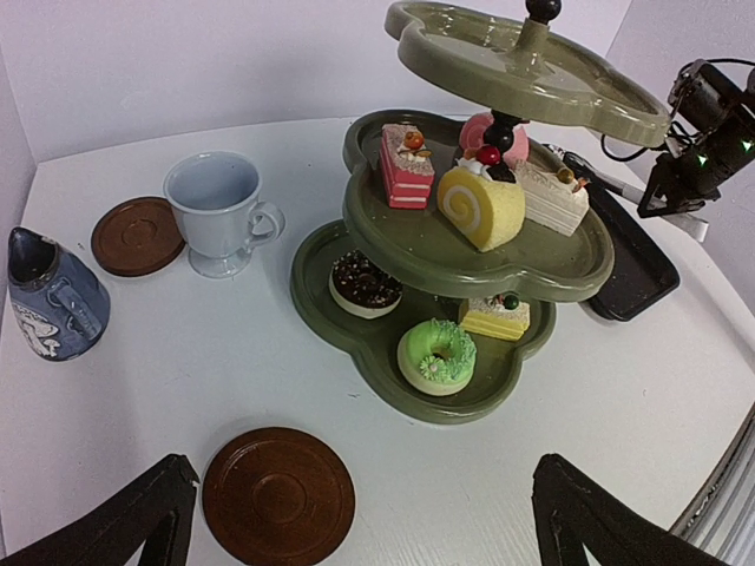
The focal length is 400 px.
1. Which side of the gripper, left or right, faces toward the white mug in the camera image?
left
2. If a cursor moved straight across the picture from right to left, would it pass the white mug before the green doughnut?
no
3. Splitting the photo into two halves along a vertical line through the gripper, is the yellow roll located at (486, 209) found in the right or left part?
right
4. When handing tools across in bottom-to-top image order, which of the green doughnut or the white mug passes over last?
the white mug
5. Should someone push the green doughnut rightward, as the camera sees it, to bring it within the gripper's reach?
no
